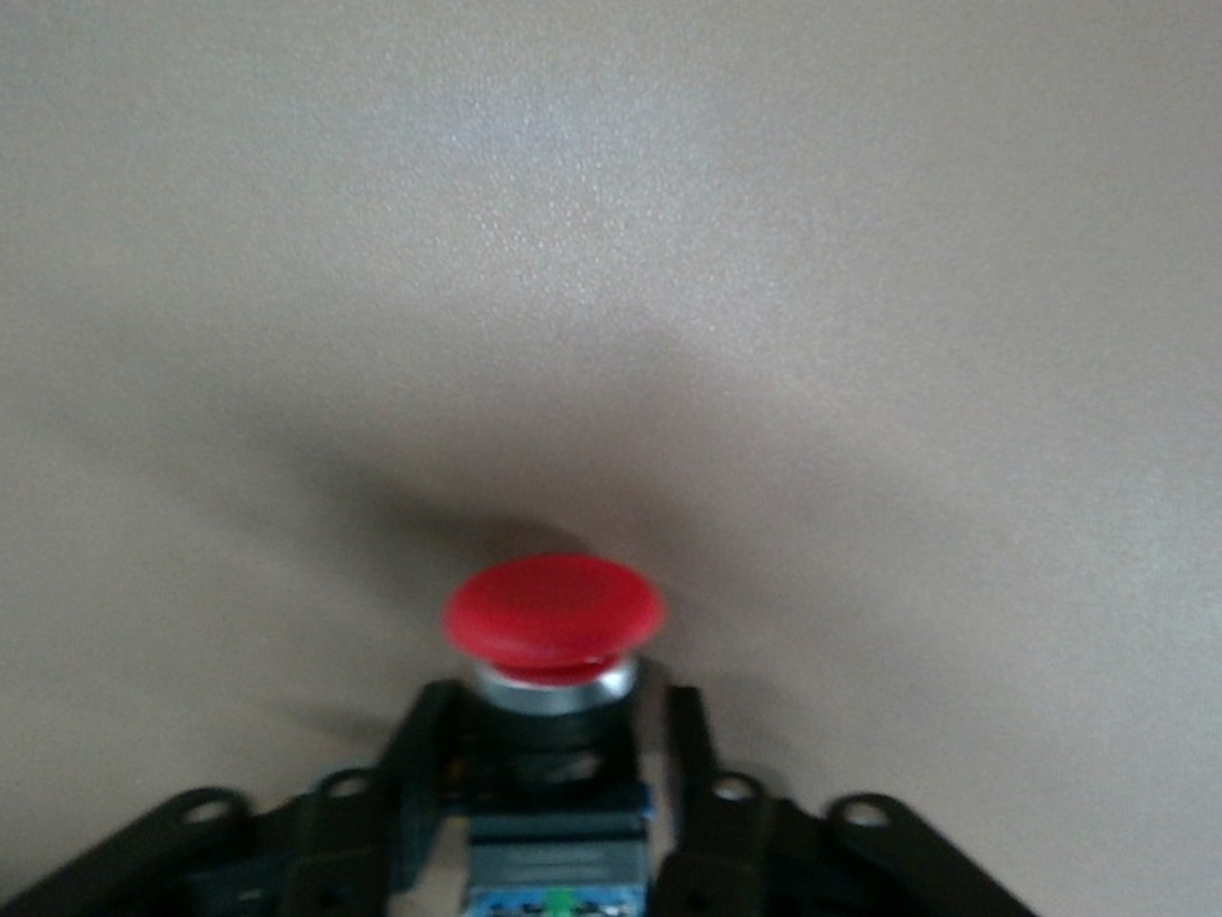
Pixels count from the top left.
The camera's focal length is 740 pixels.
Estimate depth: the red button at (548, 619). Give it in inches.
5.2
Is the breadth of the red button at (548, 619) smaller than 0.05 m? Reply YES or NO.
YES
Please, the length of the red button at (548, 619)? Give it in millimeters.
40
